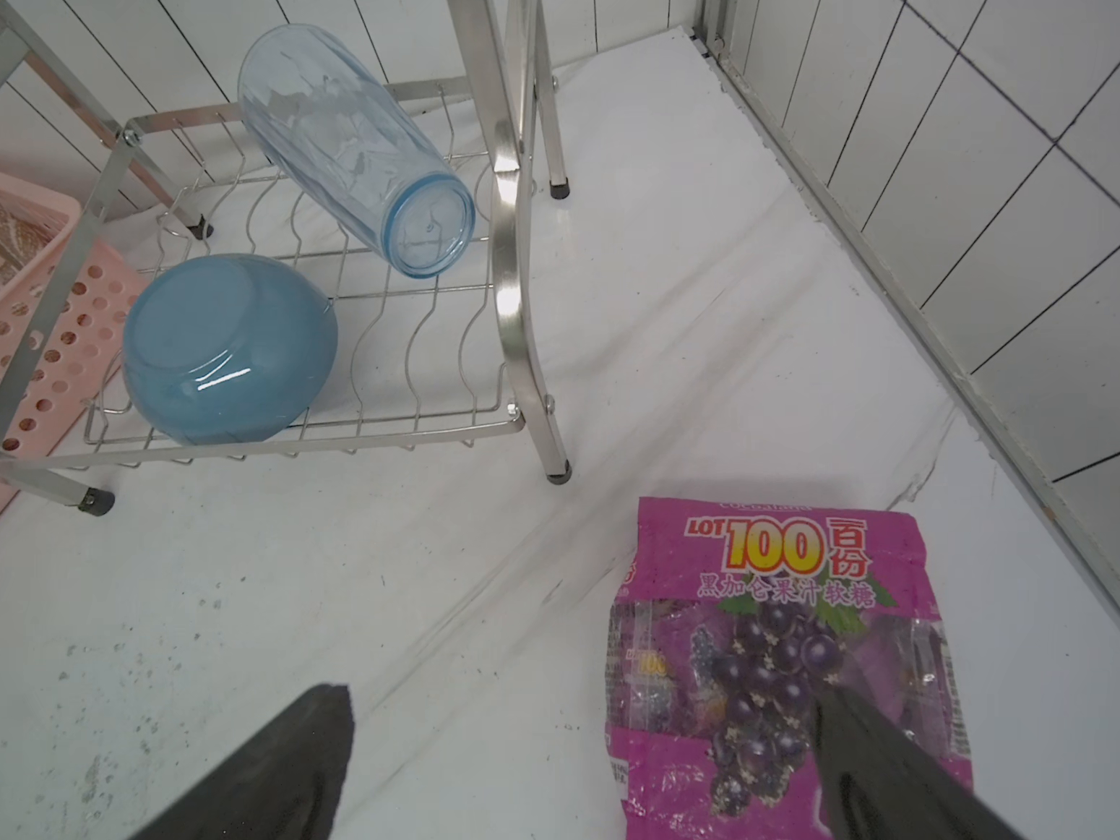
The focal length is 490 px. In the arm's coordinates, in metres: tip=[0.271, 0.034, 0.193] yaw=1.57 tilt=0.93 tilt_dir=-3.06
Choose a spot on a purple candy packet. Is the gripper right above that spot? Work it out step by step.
Purple candy packet: at (769, 638)
Where the gripper would land: (619, 700)
Error right in the picture ≈ 0.064 m
Error up in the picture ≈ 0.022 m
Picture right, in the arm's axes = (cos(yaw), sin(yaw)) = (cos(1.57), sin(1.57)) = (0.001, 1.000)
Picture up, in the arm's axes = (-sin(yaw), cos(yaw)) = (-1.000, 0.001)
Move = error right × picture right + error up × picture up = 0.064 × (0.001, 1.000) + 0.022 × (-1.000, 0.001) = (-0.022, 0.064) m
New position = tip + move = (0.271, 0.034) + (-0.022, 0.064) = (0.249, 0.098) m
Length of the move = √((-0.022)² + 0.064²) = 0.068 m
Lined up (within 0.02 m)? 0.068 ≥ 0.02, so no
